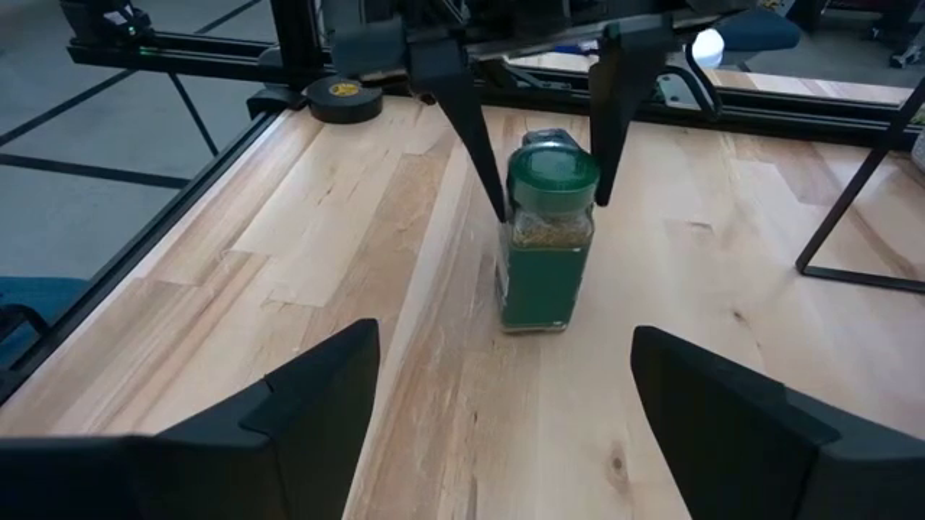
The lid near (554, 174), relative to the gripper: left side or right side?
right
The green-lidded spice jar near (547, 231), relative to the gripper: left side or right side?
right
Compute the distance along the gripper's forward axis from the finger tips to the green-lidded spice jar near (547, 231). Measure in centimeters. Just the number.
12.1
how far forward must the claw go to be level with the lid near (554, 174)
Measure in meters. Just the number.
0.123
